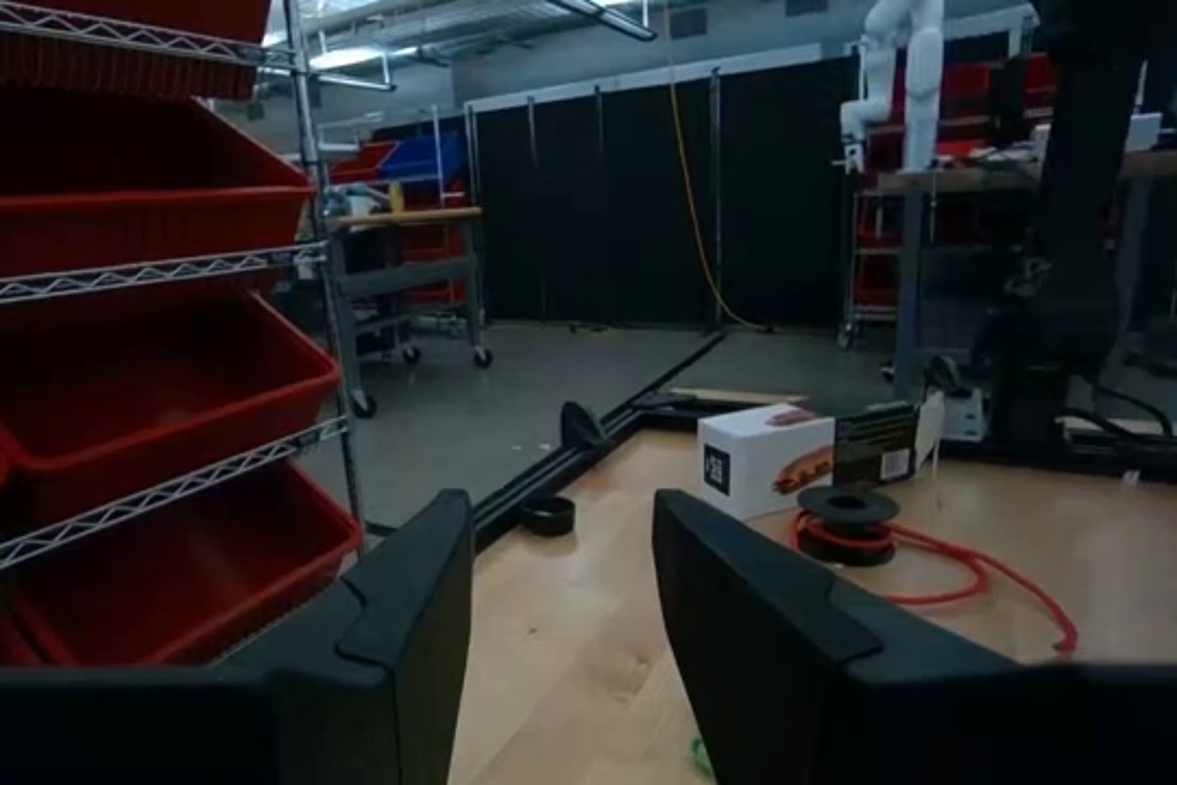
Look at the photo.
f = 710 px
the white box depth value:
55.7 cm
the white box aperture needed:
10.7 cm
